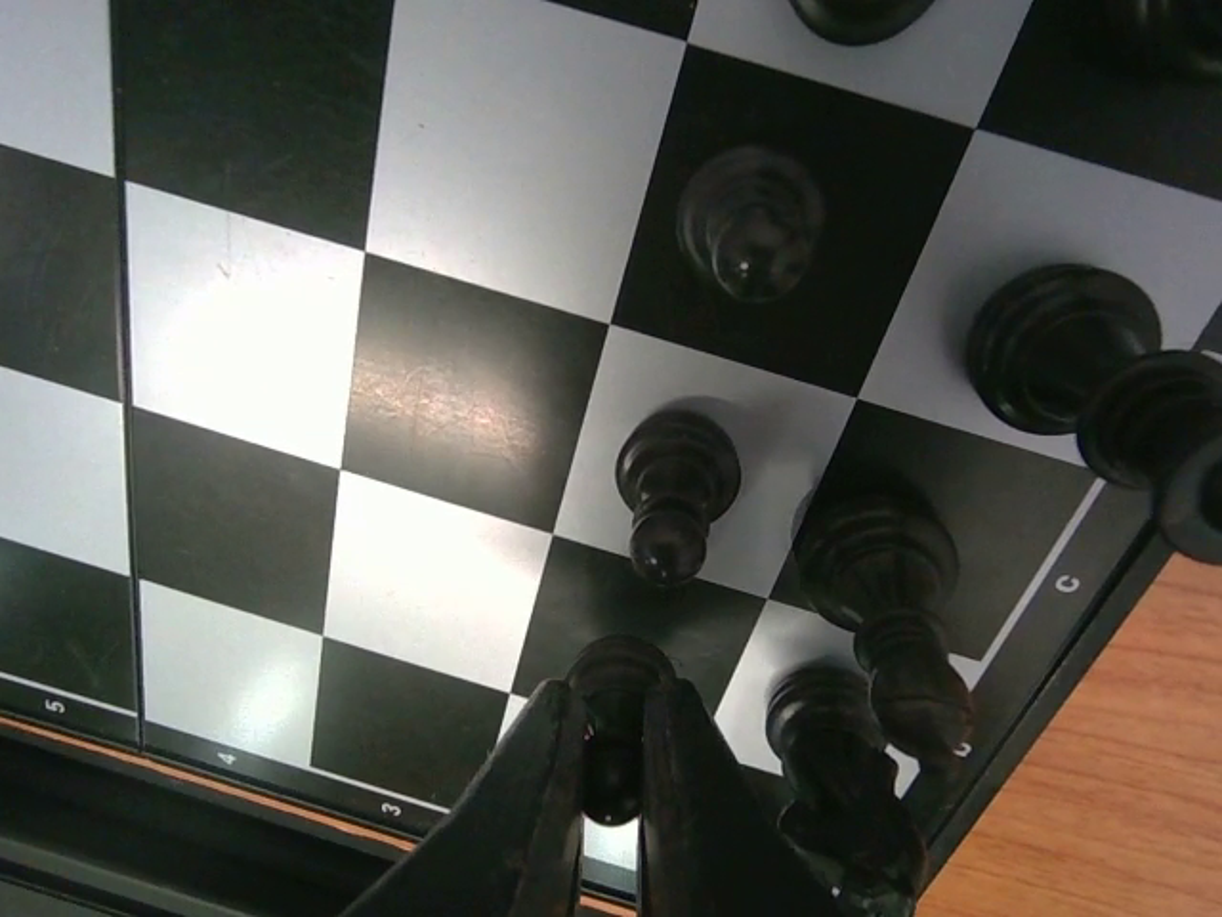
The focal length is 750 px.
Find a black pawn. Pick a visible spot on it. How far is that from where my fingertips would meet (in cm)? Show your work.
Where the fingertips would meet: at (620, 722), depth ≈ 9.5 cm
Black pawn: at (676, 469), depth ≈ 8.9 cm
Ahead = object depth - fingertip depth = 8.9 - 9.5 = -0.6 cm
Right of the fingertips ≈ 0.7 cm
Down from the fingertips ≈ -3.2 cm
Distance = sqrt(ahead^2 + right^2 + down^2) = sqrt((-0.6)^2 + 0.7^2 + (-3.2)^2) = 3.3 cm
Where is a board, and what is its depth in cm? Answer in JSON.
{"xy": [350, 291], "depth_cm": 9.4}
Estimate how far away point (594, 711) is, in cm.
9.0
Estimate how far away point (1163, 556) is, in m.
0.096
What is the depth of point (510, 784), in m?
0.063
